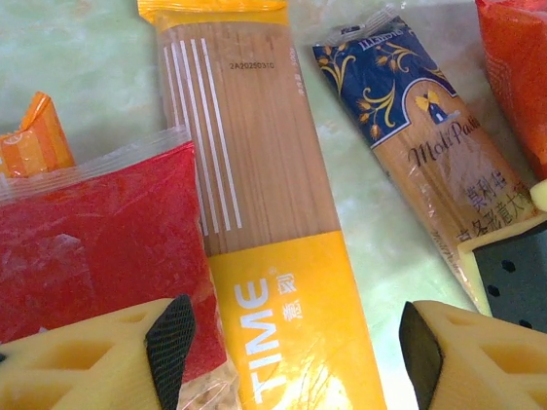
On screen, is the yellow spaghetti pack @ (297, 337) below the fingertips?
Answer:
yes
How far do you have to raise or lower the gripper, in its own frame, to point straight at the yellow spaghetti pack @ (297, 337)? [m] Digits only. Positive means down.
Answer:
0.080
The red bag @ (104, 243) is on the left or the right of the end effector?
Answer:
left
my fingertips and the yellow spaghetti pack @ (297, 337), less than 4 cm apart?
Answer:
no
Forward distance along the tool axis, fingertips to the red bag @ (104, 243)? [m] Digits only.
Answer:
0.035
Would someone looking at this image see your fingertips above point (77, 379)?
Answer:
yes
